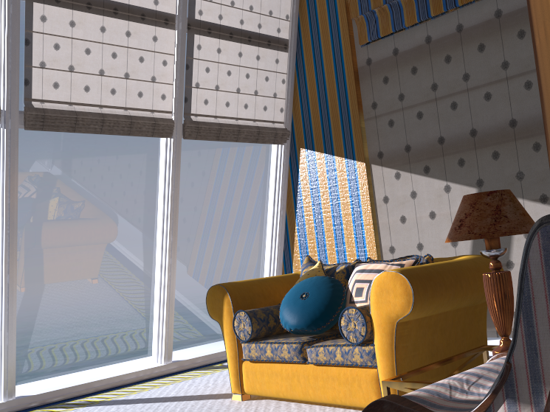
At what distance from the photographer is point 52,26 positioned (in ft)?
16.6

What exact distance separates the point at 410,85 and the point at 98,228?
78.5 ft

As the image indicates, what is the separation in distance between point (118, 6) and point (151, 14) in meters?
0.32

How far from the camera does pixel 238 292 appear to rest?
4601 mm

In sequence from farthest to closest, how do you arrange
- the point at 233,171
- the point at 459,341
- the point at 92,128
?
the point at 233,171 → the point at 92,128 → the point at 459,341

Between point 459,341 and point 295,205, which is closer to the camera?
point 459,341

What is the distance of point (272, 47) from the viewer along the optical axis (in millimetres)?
6696

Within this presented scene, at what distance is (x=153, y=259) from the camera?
1161 inches

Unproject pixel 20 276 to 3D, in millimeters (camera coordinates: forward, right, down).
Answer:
(26061, -10146, 2827)

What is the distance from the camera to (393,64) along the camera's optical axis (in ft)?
19.9

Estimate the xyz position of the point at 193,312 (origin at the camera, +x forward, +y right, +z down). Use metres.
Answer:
(30.37, -3.78, 4.95)

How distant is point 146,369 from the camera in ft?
19.6

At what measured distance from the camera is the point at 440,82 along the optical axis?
572cm

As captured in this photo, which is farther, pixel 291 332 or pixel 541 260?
pixel 291 332

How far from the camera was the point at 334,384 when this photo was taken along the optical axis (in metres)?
3.84

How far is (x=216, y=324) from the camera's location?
102 feet

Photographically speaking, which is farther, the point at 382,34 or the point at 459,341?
the point at 382,34

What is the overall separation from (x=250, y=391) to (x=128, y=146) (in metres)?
26.2

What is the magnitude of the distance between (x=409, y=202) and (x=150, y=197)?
24698 millimetres

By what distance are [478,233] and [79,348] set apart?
26.7 m

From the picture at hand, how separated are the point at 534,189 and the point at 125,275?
25218mm

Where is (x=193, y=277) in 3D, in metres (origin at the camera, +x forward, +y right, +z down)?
(30.38, -3.81, 3.33)

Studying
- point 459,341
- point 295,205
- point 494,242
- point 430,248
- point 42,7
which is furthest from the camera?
point 295,205
